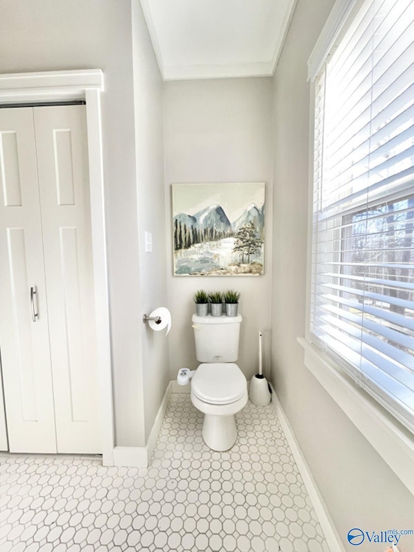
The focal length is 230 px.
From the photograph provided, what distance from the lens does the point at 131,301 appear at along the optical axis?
1261 mm

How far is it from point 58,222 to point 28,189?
0.81 ft

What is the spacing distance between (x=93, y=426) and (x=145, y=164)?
5.22ft

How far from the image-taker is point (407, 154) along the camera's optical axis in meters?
0.59

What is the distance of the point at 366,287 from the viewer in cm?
78

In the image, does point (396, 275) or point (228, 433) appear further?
point (228, 433)

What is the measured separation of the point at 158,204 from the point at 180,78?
1.05m

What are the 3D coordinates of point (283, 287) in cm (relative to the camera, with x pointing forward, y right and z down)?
(163, 54, 8)

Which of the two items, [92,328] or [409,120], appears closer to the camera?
[409,120]

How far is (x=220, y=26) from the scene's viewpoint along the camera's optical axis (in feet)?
4.93

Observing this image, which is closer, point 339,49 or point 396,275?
point 396,275

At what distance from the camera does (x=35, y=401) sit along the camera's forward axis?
136 cm

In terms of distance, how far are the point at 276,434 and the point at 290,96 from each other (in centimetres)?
219

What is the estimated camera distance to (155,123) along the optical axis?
5.32ft

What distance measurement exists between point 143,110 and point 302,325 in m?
1.55

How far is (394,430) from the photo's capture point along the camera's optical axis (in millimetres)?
598

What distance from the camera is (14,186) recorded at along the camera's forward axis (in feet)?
4.20

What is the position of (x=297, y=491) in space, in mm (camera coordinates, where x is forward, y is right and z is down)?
(1167, 461, 1099)

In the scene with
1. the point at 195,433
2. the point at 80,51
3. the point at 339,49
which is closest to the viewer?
the point at 339,49

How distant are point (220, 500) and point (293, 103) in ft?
7.23

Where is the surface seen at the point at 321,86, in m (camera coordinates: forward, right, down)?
(1.04, 0.52, -0.86)

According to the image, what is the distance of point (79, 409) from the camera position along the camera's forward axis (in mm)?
1343

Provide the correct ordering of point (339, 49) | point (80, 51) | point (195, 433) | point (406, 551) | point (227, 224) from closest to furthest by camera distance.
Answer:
1. point (406, 551)
2. point (339, 49)
3. point (80, 51)
4. point (195, 433)
5. point (227, 224)
